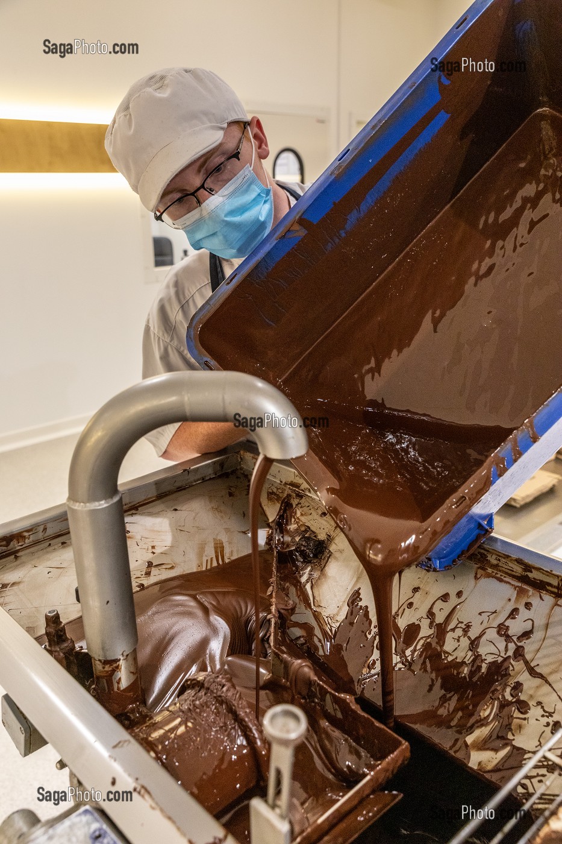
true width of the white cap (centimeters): 19
